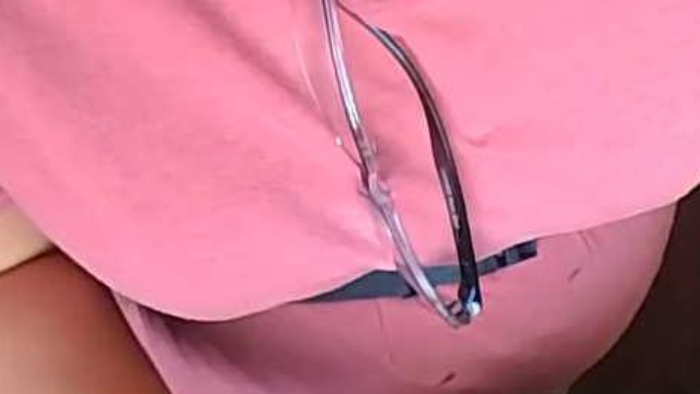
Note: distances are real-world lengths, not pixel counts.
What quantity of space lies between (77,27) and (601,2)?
138 millimetres

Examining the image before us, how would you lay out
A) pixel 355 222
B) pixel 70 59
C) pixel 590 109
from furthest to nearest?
pixel 355 222 > pixel 590 109 > pixel 70 59

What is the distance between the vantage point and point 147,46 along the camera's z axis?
0.242 m

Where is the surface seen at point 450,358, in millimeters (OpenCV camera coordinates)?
(43, 69, 381)

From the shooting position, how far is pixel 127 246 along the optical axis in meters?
0.271

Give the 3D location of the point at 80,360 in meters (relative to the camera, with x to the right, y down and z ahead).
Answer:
(-0.097, 0.059, 0.332)

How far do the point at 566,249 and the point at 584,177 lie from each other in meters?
0.097

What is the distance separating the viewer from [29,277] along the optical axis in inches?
13.56

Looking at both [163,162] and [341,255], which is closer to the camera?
[163,162]

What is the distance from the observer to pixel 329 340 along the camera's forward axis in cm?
37.2

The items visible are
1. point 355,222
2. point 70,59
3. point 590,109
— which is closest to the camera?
point 70,59

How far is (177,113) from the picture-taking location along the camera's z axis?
9.91 inches

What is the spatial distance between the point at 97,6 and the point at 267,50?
4.5 cm

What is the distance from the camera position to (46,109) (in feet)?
0.781

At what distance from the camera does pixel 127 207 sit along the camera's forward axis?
259 millimetres

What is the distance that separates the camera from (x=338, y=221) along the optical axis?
0.932 feet

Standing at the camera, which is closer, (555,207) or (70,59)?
(70,59)

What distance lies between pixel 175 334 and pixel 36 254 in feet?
0.278

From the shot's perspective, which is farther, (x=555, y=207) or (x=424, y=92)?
(x=555, y=207)

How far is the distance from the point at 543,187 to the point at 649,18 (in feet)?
0.203

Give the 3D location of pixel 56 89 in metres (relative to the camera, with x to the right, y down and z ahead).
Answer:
(-0.074, -0.027, 0.234)

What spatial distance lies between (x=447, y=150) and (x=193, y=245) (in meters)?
0.080

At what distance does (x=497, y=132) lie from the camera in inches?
10.31
